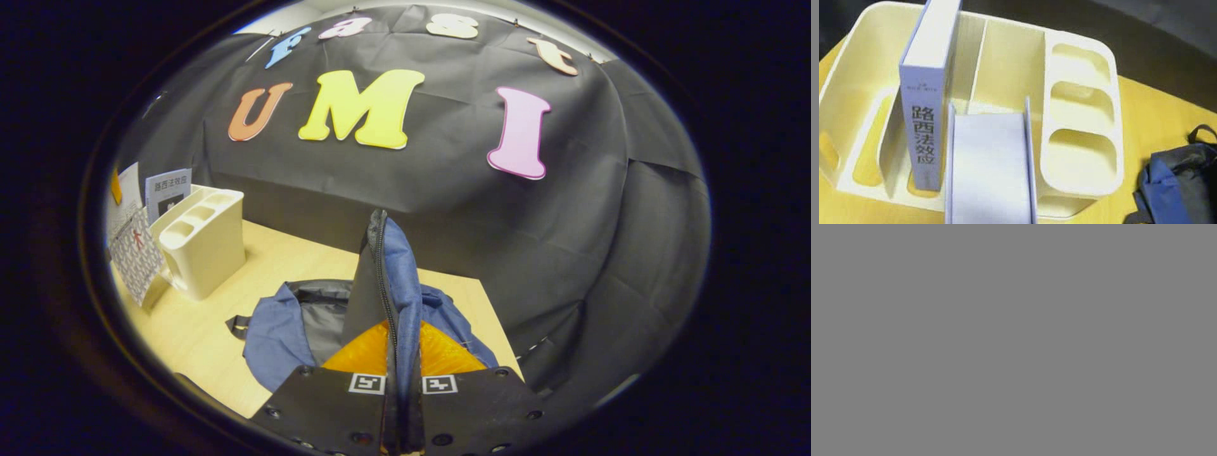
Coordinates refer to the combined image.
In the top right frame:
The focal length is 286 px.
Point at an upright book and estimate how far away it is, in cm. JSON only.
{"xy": [931, 94], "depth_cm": 22.0}
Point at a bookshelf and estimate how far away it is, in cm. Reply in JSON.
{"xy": [848, 94], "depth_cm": 33.4}
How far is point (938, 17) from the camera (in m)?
0.241
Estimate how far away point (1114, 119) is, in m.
0.321
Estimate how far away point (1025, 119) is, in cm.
14.2
